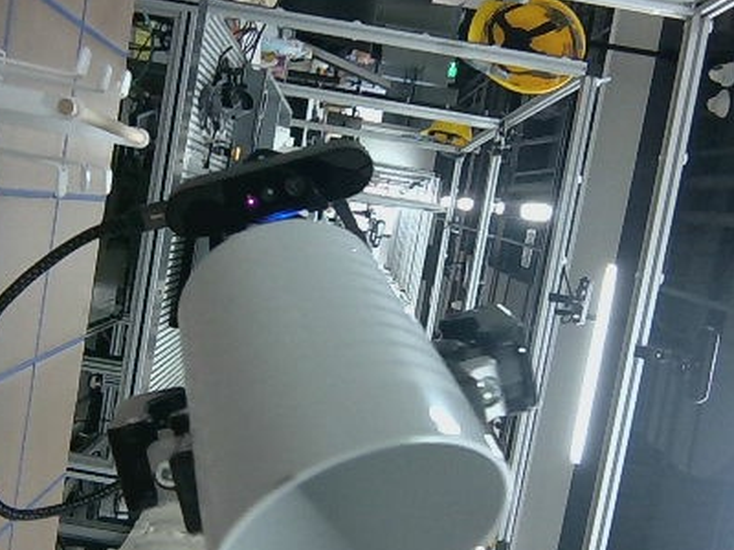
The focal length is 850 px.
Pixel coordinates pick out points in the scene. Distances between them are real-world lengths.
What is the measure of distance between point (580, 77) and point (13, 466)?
1.485 metres

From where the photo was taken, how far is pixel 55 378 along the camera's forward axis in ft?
4.205

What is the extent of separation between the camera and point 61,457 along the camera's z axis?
1.383m

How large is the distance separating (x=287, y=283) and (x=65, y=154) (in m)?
1.017

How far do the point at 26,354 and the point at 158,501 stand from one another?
965 mm

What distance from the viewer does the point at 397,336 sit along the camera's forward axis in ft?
0.736

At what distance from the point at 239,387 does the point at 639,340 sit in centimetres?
129.6

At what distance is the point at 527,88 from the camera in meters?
2.125

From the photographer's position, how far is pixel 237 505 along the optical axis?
187 millimetres

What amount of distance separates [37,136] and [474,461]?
97.1 cm

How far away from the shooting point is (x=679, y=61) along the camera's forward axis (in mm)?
1394

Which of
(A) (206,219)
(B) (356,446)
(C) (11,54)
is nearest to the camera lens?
(B) (356,446)

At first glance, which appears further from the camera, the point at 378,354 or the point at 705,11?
the point at 705,11

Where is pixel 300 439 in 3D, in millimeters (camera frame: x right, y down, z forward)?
(-15, 37, 189)

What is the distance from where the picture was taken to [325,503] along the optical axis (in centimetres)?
25.2

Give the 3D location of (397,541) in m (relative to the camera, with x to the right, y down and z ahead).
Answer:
(0.009, 0.081, 0.257)

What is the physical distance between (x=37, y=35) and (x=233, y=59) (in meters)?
1.362

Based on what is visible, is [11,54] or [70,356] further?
[70,356]

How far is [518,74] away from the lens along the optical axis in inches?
82.93

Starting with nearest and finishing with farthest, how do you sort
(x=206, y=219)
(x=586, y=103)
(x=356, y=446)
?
(x=356, y=446) → (x=206, y=219) → (x=586, y=103)

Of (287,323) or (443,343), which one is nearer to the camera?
(287,323)

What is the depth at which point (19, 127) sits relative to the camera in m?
1.000

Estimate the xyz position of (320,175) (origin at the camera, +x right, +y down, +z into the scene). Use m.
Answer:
(-0.020, -0.043, 0.368)
